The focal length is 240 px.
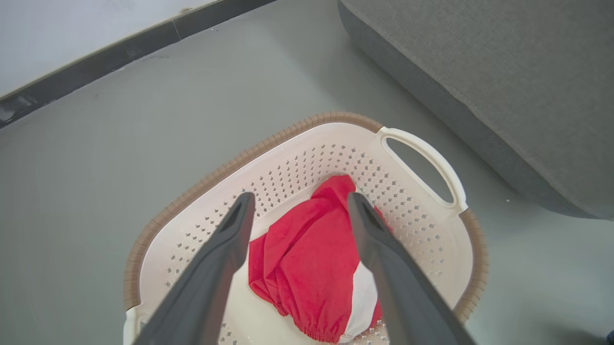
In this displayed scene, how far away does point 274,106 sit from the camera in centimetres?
46.3

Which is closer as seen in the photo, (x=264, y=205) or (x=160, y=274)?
(x=160, y=274)

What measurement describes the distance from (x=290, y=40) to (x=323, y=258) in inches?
19.32

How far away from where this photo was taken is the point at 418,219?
28.0 centimetres

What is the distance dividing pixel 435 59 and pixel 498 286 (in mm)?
366

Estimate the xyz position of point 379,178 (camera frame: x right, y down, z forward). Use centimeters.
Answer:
(9.3, -0.6, 30.3)

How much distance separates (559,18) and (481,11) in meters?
0.074

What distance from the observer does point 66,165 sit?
0.392 m

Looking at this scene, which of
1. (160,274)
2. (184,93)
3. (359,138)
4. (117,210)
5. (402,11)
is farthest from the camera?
(184,93)

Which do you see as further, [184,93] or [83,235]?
[184,93]

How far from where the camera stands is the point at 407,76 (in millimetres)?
400

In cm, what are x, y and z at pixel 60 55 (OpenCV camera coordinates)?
(-45.7, -23.8, 39.9)

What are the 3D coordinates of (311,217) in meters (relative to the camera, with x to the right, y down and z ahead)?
(0.005, 0.049, 0.330)

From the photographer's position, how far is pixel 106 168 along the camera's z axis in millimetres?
395

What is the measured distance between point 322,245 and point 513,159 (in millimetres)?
295

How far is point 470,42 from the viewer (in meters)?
0.274

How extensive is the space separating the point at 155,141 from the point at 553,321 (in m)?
0.739

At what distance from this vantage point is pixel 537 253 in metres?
0.384

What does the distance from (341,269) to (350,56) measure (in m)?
0.463

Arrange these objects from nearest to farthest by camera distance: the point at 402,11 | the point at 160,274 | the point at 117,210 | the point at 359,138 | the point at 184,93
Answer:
the point at 160,274
the point at 359,138
the point at 402,11
the point at 117,210
the point at 184,93

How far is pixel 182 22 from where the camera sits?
0.490 metres

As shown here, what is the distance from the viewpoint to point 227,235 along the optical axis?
79mm

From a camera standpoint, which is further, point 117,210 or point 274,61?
point 274,61
